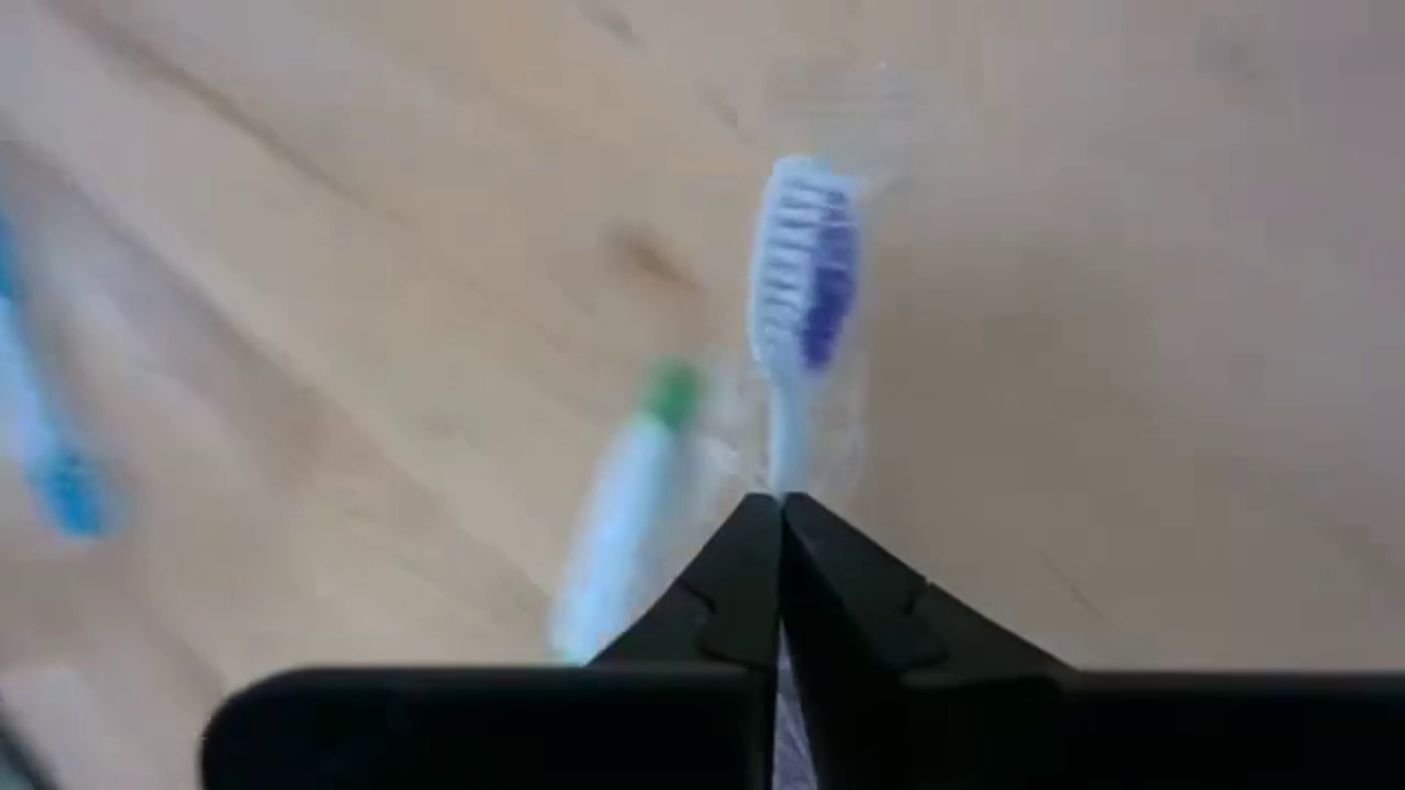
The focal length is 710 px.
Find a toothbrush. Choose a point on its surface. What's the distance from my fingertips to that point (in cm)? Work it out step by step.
Where the fingertips would meet: at (774, 520), depth ≈ 10.9 cm
Toothbrush: at (806, 222), depth ≈ 12.2 cm
Ahead = object depth − fingertip depth = 12.2 − 10.9 = 1.3 cm
Right of the fingertips ≈ 0.7 cm
Down from the fingertips ≈ -4.9 cm
Distance = √(ahead² + right² + down²) = √(1.3² + 0.7² + (-4.9)²) = 5.1 cm
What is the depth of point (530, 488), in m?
0.15
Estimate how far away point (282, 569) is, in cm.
18.7
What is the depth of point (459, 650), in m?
0.17
